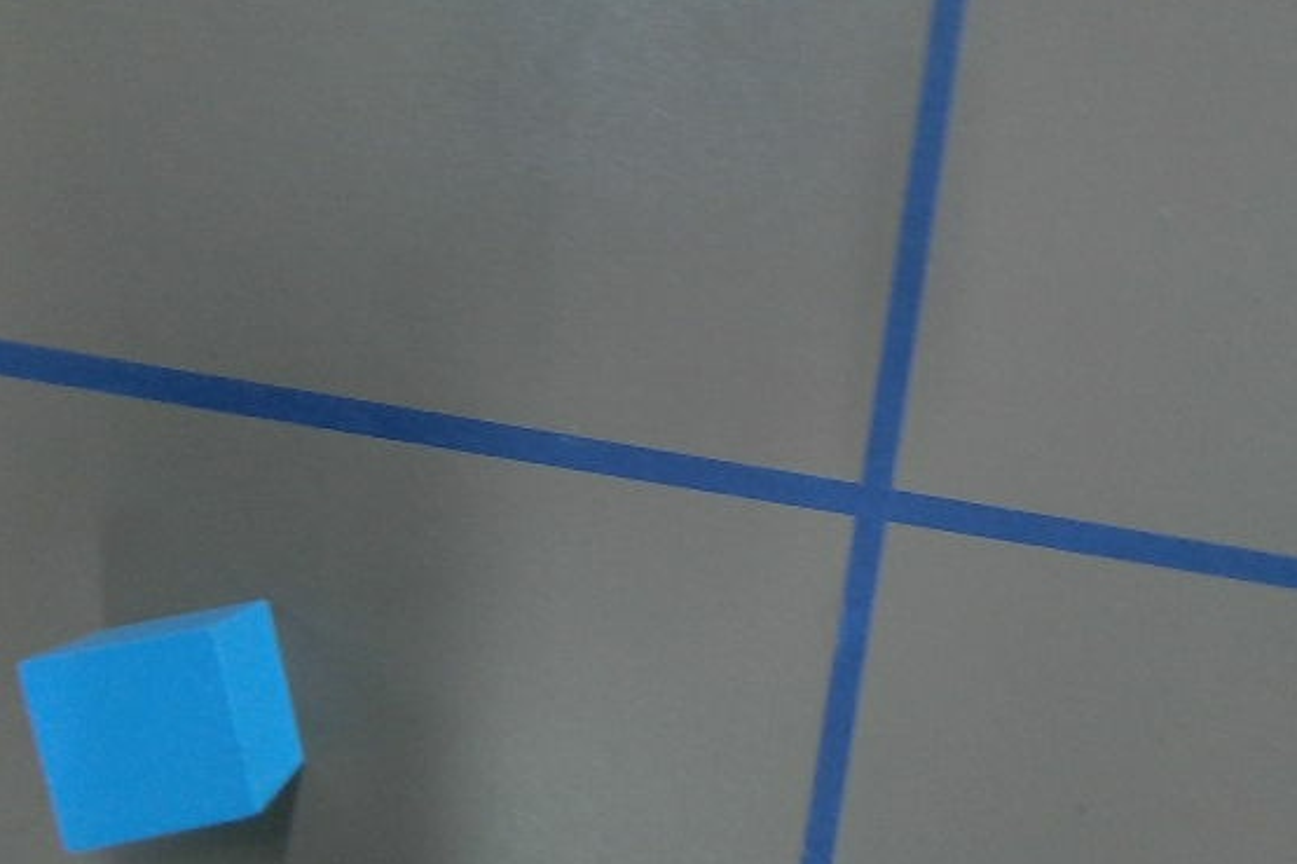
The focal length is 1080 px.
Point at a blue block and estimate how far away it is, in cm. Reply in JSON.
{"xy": [165, 724], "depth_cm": 26.3}
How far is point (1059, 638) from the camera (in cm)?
34.0
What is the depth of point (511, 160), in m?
0.318
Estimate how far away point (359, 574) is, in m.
0.320
